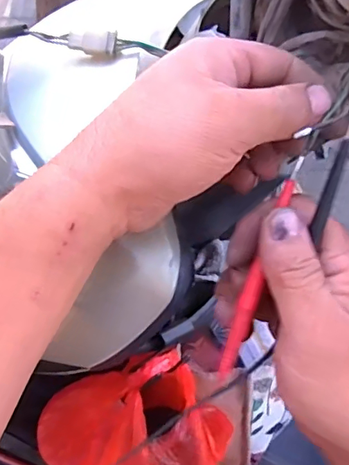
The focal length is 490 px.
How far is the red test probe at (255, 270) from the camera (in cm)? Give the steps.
Edge pixels: (295, 163), (226, 375)
Real span ≈ 11.8 cm
Span in the image = √((295 − 226)² + (375 − 163)²) = 223 px
Distance from the camera = focal length × real span / span in the image = 490 × 11.8 / 223 = 25.9 cm
